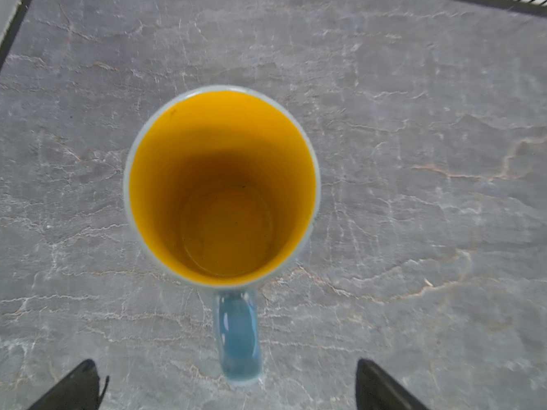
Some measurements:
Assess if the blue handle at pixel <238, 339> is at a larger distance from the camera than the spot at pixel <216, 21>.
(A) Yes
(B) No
B
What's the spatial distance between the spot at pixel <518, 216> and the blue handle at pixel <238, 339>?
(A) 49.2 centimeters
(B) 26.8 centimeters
B
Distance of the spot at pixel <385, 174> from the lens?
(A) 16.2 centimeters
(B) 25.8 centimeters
B
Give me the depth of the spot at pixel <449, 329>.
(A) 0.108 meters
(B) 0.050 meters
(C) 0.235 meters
C
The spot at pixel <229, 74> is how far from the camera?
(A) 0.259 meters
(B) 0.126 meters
A
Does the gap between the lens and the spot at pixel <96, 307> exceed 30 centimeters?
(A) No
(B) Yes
A
